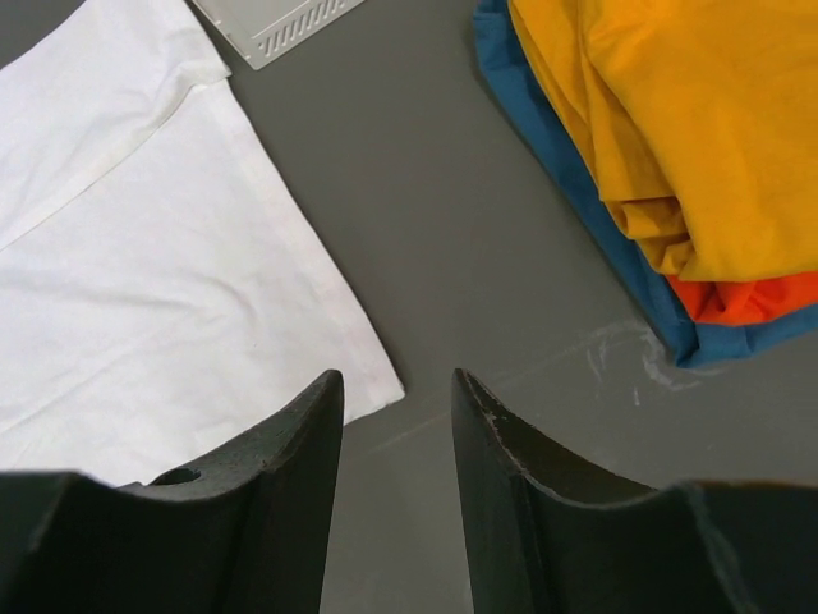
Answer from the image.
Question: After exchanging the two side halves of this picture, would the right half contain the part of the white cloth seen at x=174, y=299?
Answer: Yes

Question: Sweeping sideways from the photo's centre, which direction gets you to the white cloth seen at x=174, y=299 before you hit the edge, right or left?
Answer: Left

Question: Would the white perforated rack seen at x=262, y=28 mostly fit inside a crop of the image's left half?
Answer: Yes

